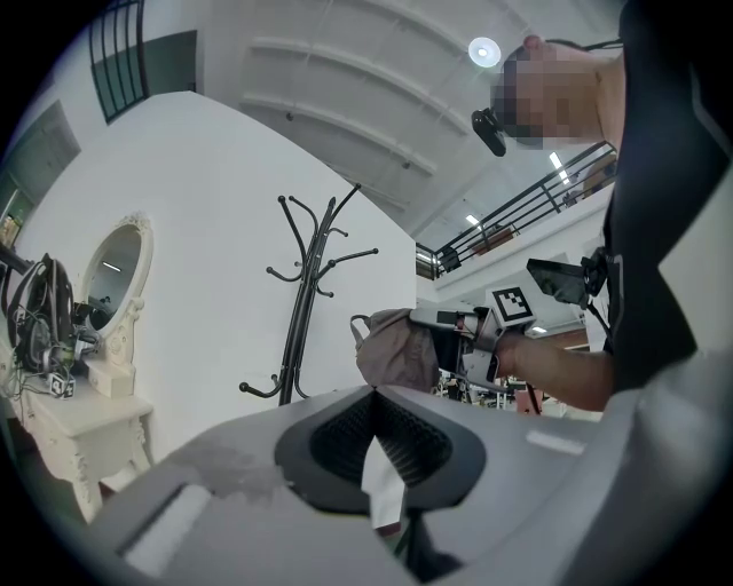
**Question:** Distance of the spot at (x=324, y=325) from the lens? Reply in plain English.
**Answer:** 0.77 m, roughly.

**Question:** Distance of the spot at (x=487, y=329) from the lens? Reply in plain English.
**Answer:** 0.21 m, roughly.

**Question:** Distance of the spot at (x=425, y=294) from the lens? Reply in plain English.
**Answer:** 3.20 m, roughly.

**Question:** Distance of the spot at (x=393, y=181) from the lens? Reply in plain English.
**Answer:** 4.51 m, roughly.

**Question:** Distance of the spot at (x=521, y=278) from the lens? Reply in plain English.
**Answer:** 2.00 m, roughly.

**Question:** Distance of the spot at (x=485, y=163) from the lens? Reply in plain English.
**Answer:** 2.93 m, roughly.

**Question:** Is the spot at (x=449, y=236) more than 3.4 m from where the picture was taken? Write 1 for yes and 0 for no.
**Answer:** 1

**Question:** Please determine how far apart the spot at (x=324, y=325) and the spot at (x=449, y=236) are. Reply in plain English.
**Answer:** Just about 6.25 m.

